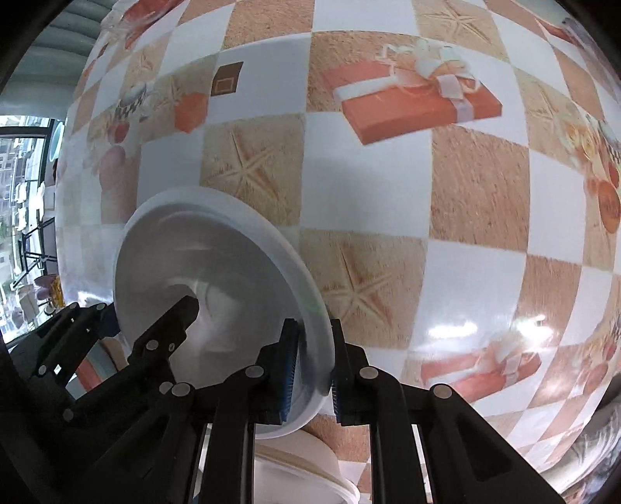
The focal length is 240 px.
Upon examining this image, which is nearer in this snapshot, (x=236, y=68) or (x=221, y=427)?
(x=221, y=427)

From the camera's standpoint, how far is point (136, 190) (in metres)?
0.148

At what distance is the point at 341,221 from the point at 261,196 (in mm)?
48

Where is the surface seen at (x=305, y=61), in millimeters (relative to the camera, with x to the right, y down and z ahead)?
(-4, -123, 105)

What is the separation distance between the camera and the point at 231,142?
0.416ft

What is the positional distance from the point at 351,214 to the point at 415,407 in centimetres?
9.7

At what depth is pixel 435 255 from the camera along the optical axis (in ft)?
0.400

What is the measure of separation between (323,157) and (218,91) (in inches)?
3.49

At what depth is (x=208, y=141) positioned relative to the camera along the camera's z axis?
12.9cm

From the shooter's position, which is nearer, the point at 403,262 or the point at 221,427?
the point at 221,427

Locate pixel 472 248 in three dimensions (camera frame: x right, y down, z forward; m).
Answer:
(0.091, -0.010, 0.116)

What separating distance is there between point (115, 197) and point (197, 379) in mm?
169

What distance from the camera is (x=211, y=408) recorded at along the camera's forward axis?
6.4 cm

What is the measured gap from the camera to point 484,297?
12.0cm

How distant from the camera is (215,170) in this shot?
0.133 m

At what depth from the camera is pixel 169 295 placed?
0.463 feet

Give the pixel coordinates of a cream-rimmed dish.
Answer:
(306, 461)
